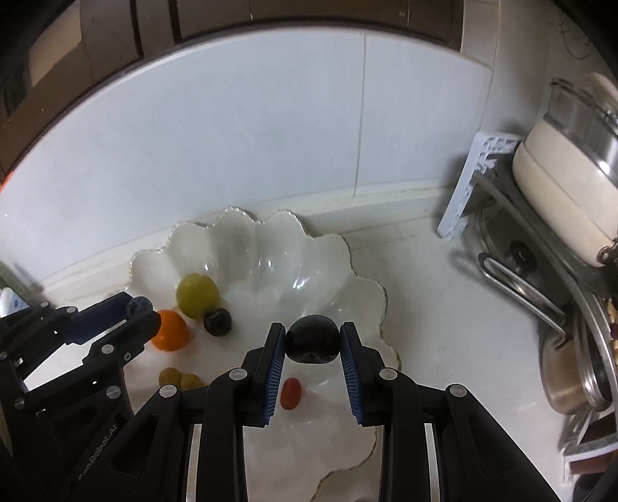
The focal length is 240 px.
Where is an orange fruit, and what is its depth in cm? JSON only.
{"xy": [170, 330], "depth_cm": 20.1}
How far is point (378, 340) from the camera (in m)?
0.17
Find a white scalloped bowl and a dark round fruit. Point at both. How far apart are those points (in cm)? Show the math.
White scalloped bowl: pixel (239, 235), depth ~ 25.3 cm
Dark round fruit: pixel (313, 339), depth ~ 11.2 cm
Difference across the image ~ 10.6 cm
Depth difference = 25.3 - 11.2 = 14.1 cm
Distance = sqrt(difference across the image**2 + depth difference**2) = sqrt(10.6**2 + 14.1**2) = 17.6 cm
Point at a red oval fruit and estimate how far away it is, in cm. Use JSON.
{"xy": [291, 393], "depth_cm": 18.4}
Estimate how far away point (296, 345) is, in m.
0.11
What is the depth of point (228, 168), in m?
0.22
